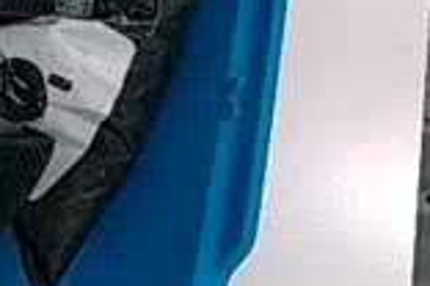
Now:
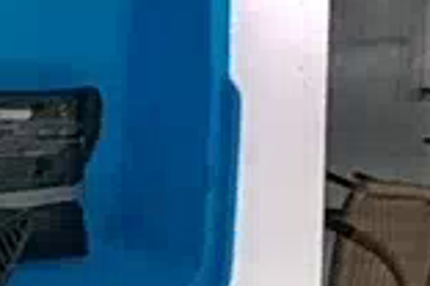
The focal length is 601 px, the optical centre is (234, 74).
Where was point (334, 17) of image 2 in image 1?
[422, 240]
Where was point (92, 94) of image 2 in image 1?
out of view
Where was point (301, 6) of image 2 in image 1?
out of view
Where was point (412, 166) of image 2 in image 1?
out of view
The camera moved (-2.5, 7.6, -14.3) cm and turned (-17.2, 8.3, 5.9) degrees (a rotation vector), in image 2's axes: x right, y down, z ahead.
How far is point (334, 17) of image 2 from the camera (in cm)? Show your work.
In image 1: (422, 240)
Lens distortion: small
With the camera's turn undone = (422, 240) rotated by (17.2, -8.3, -5.9) degrees = (331, 39)
Parallax in y = 39 - 17 = 22 px
Pixels from centre = 39 - 74 = -35 px
Depth = (focal length * move down - pixels from centre * move ahead) / parallax = (601 * 7.6 - (-35) * (-14.3)) / 22 = (4567.6 - 500.5) / 22 = 4067.1 / 22 = 184.9 cm
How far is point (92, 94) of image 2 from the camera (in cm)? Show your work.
In image 1: out of view, so can't triangulate
Depth by eye ~ 31.5 cm
